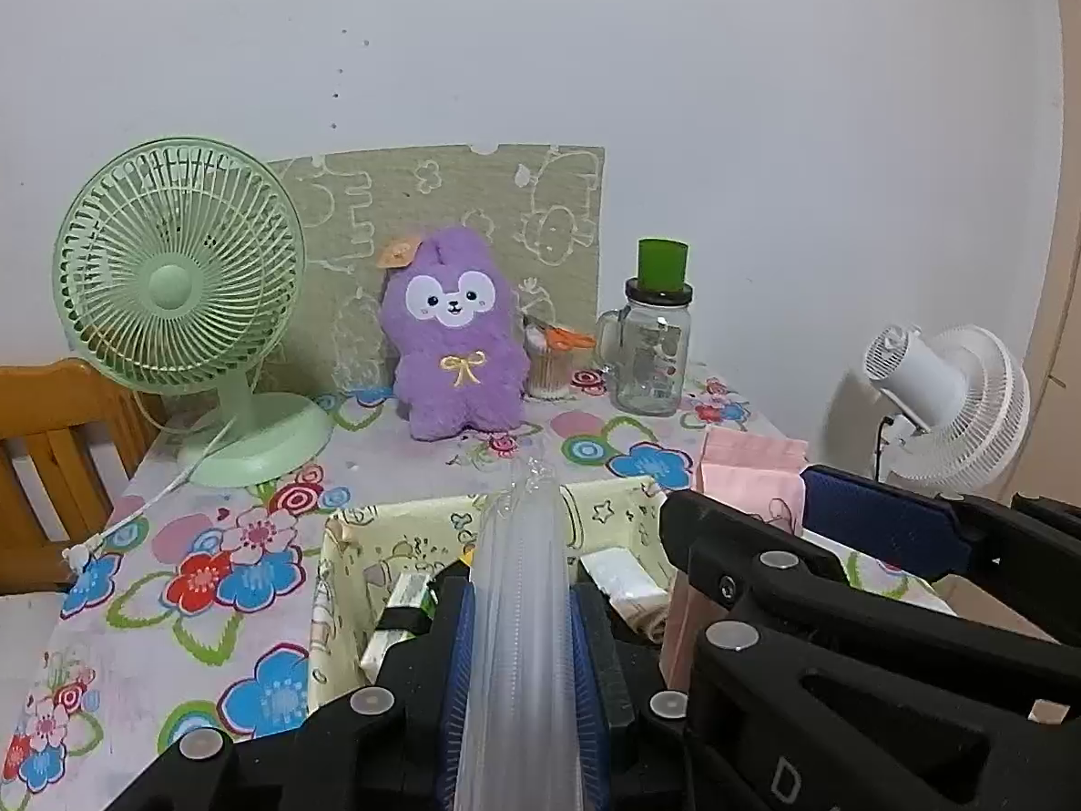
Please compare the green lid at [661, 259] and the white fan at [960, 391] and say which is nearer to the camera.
the green lid
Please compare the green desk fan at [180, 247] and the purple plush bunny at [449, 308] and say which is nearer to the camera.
the green desk fan
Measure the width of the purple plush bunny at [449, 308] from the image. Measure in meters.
about 0.119 meters
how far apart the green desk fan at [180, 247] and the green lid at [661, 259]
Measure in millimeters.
about 434 millimeters
